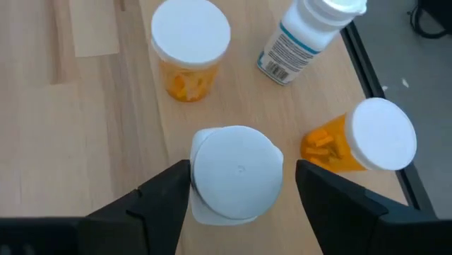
If this photo were mirrored horizontally, which would appear on the left, the orange bottle at pixel (x=189, y=48) or the printed label at pixel (x=289, y=54)?
A. the orange bottle B. the printed label
Answer: B
Does nudging the orange bottle at pixel (x=189, y=48) toward the left edge of the picture mean closing in on the printed label at pixel (x=289, y=54) sideways?
A. yes B. no
Answer: B
Under the rule 'ignore the white-bodied bottle at pixel (x=236, y=172) unless it is the farther of it and the printed label at pixel (x=289, y=54) from the lens', is the white-bodied bottle at pixel (x=236, y=172) ignored?
A. no B. yes
Answer: B
If each object's y is its pixel distance from the top edge of the image, which is nearer zero, the printed label at pixel (x=289, y=54) or the white-bodied bottle at pixel (x=236, y=172)?
A. the white-bodied bottle B. the printed label
Answer: B
Would the white-bodied bottle at pixel (x=236, y=172) need a longer hook than the printed label at pixel (x=289, y=54) to pull it in to the camera?
A. no B. yes
Answer: A
